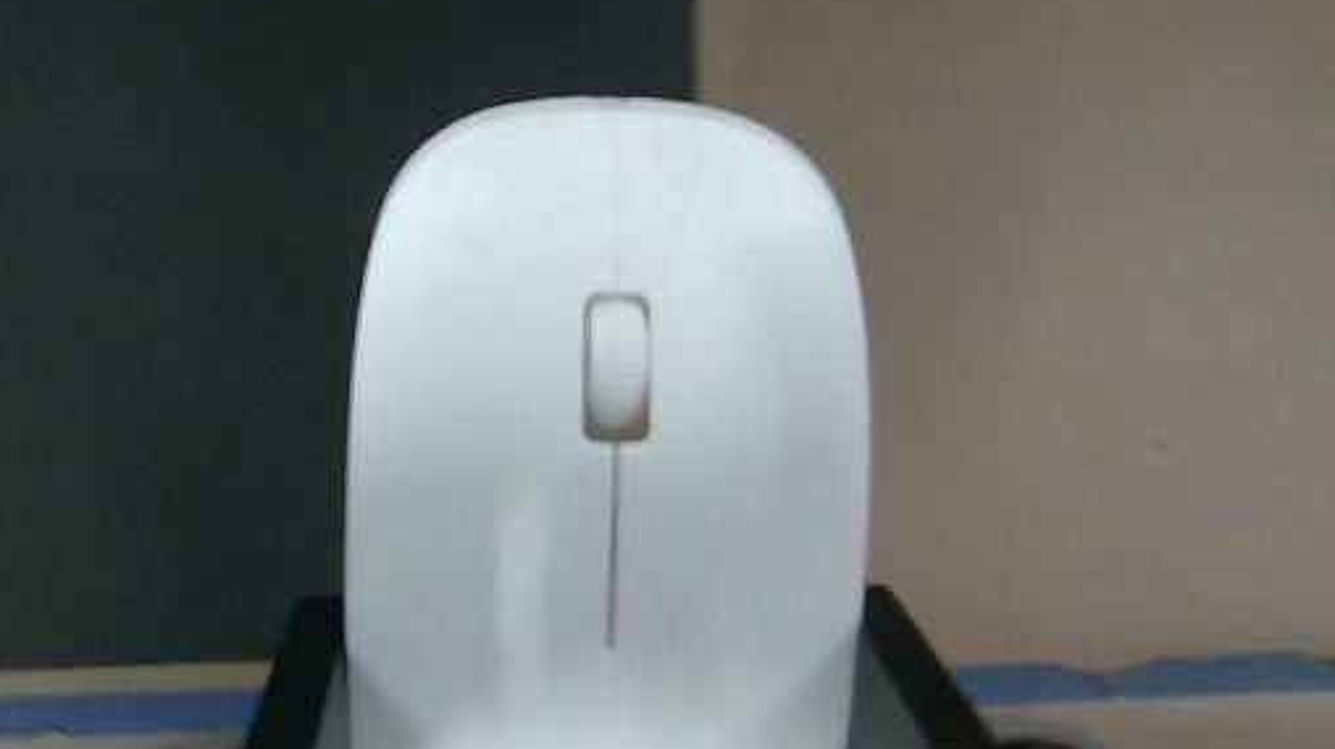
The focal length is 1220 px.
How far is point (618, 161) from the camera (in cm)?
13.4
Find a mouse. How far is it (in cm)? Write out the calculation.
Pixel: (608, 547)
Edges: (348, 470), (865, 470)
Span in the image = 865 − 348 = 517 px
True span ≈ 5.8 cm
Distance from the camera = focal length × true span ÷ span in the image = 1220 × 5.8 ÷ 517 = 13.7 cm
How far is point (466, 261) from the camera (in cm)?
13.5
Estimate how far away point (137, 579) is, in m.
0.247
